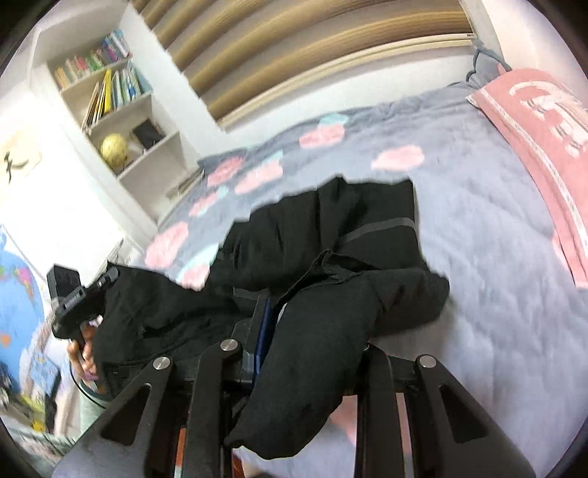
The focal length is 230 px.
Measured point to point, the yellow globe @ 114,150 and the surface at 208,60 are 682 millimetres apart.
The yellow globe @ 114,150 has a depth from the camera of 847 millimetres.
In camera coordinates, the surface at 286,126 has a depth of 1065 millimetres.
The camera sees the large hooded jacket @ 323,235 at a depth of 397 millimetres.
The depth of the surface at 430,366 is 64 millimetres.
